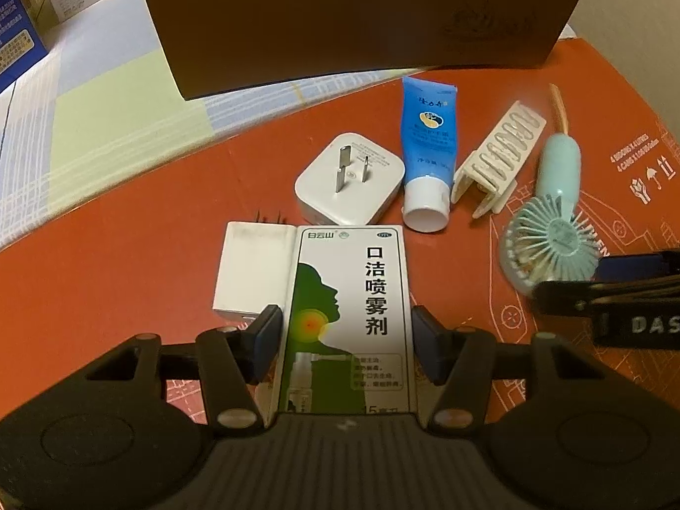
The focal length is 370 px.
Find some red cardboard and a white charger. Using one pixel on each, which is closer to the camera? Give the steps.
Red cardboard: pixel (133, 216), depth: about 21.9 cm
White charger: pixel (253, 275), depth: about 18.3 cm
Depths: 18.3 < 21.9
Closer: white charger
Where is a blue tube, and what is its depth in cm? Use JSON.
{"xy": [428, 156], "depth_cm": 22.7}
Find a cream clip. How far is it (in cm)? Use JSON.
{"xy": [499, 156], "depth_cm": 20.5}
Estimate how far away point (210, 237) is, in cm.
21.7
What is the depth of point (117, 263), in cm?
20.4
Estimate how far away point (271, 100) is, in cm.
26.4
